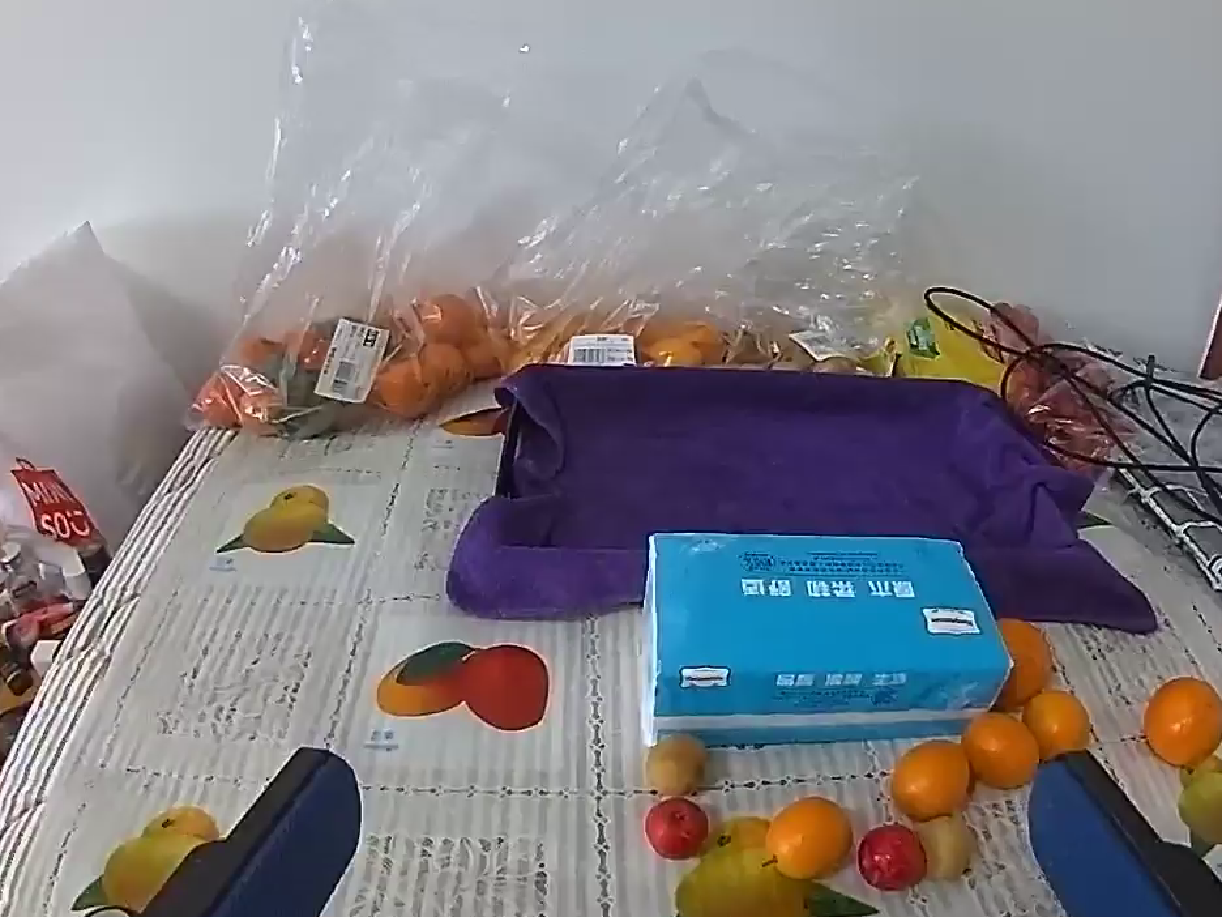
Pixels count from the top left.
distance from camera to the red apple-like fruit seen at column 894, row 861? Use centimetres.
Estimated at 28.4 centimetres.

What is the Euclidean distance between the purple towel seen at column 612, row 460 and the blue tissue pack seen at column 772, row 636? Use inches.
Roughly 9.0 inches.

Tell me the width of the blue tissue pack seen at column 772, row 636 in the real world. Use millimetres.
Close to 92 millimetres.

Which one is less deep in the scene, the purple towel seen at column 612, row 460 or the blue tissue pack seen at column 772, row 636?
The blue tissue pack is closest.

